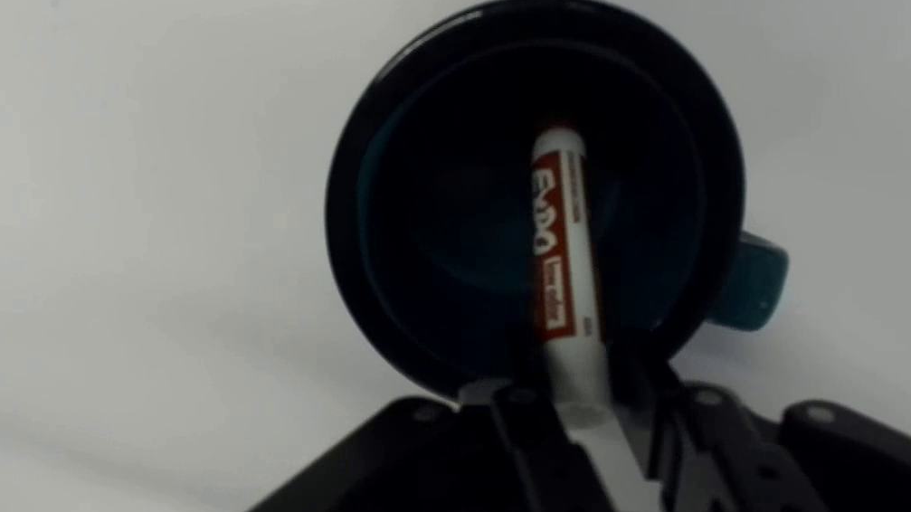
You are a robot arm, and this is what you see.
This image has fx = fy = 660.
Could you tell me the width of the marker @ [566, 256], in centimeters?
Approximately 1.5 cm.
